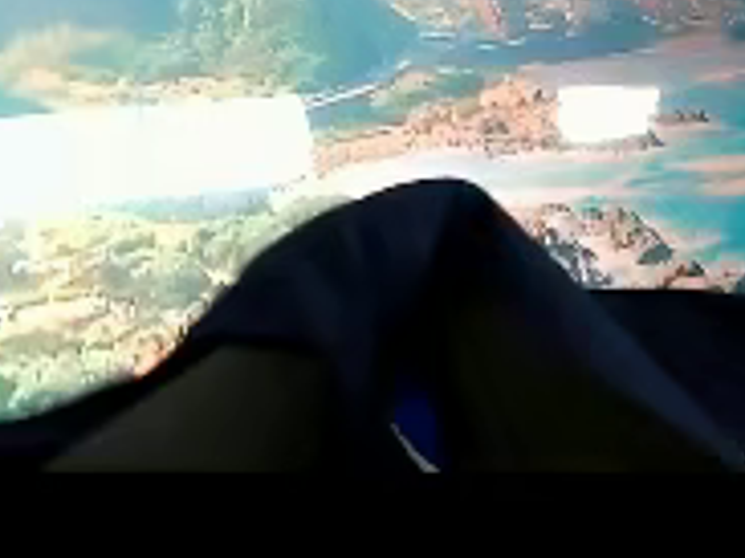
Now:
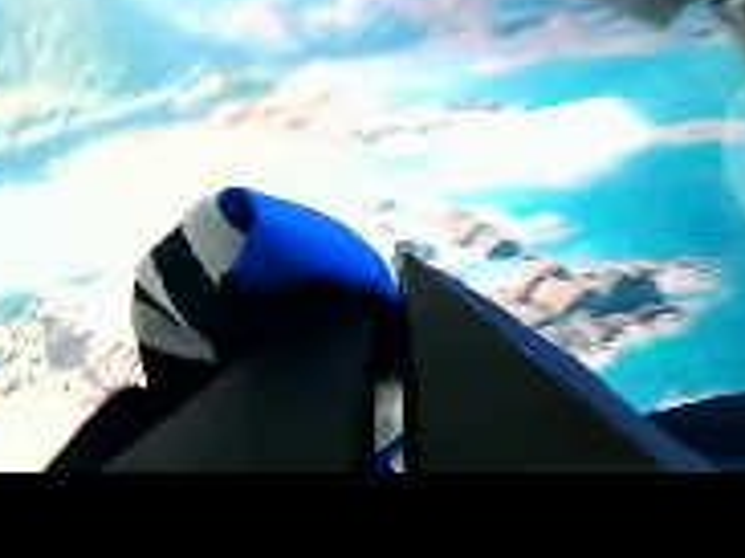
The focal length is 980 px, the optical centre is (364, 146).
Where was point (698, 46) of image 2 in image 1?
out of view
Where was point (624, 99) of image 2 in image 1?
out of view
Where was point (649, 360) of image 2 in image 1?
out of view
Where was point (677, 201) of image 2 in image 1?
out of view
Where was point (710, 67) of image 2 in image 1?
out of view
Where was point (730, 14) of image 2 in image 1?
out of view
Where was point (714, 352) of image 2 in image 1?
out of view
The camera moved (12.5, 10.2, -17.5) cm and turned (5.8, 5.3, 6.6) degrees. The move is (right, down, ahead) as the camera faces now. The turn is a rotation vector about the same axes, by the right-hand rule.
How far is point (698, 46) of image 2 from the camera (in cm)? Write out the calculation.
Same point in image 1: out of view, so can't triangulate
Depth by eye ~ 108.2 cm
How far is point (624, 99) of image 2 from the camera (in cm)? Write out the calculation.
Same point in image 1: out of view, so can't triangulate
Depth by eye ~ 96.6 cm
